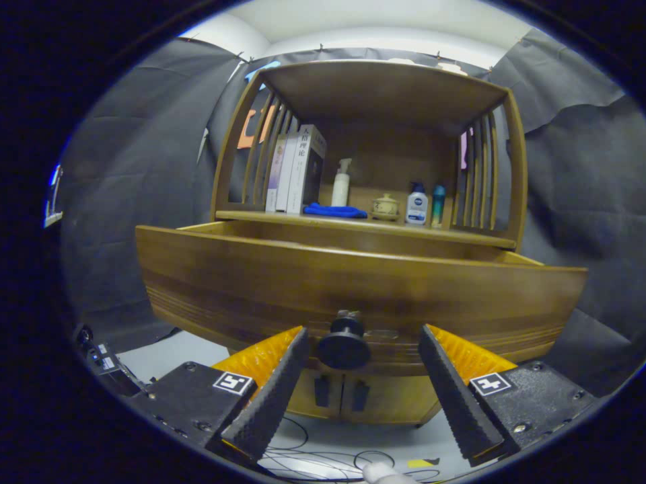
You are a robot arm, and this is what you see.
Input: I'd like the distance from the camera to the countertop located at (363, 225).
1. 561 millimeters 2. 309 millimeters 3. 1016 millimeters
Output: 2
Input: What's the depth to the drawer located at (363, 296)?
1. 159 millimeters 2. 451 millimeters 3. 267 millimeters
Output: 1
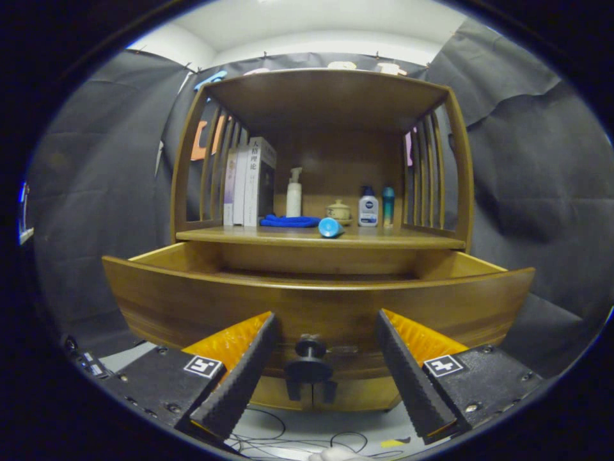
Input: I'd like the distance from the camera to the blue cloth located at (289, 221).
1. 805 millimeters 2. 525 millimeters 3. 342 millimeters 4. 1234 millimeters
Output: 2
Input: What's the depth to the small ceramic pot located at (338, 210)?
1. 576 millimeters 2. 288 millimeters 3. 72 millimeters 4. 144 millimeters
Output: 1
